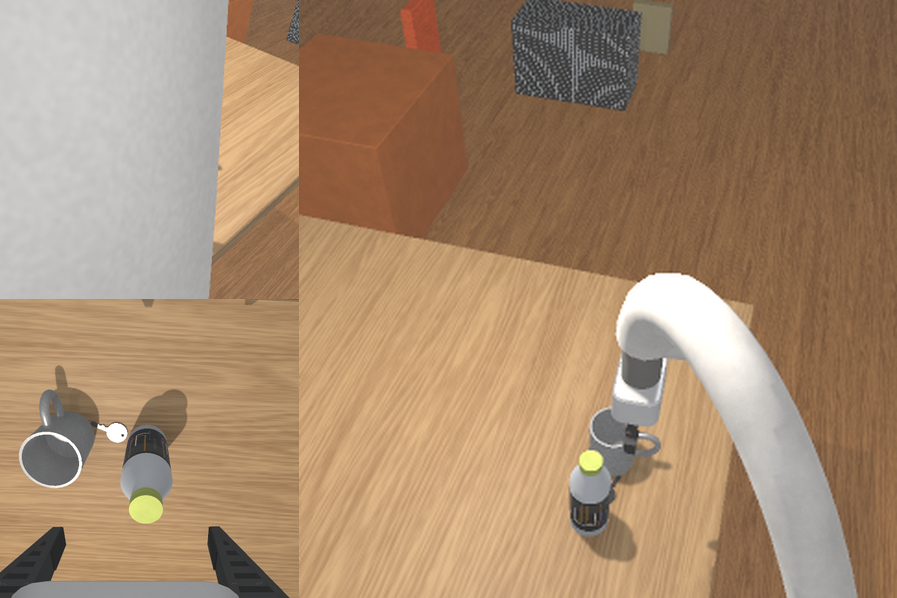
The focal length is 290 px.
Guess how far the spot at pixel (146,501) is from the lens. (Unit: cm) 24.8 cm
What's the range from the camera to the key @ (113,431)? (Unit: cm) 38.2 cm
Let me know the depth of the spot at pixel (141,301). (Unit: cm) 32.4 cm
In this picture, how far from the camera is the bottle @ (146,473)? (Unit: cm) 27.1 cm
depth of the spot at pixel (147,388)
(Unit: cm) 36.3 cm
Say the depth of the spot at pixel (272,319). (Unit: cm) 33.1 cm
